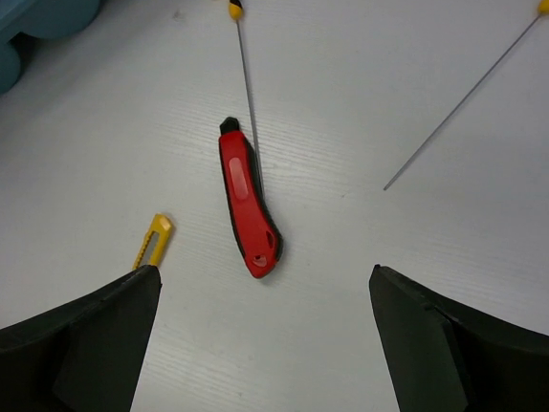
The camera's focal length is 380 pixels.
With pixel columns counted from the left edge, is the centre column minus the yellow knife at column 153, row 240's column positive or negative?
positive

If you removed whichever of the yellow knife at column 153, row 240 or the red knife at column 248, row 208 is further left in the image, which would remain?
the red knife

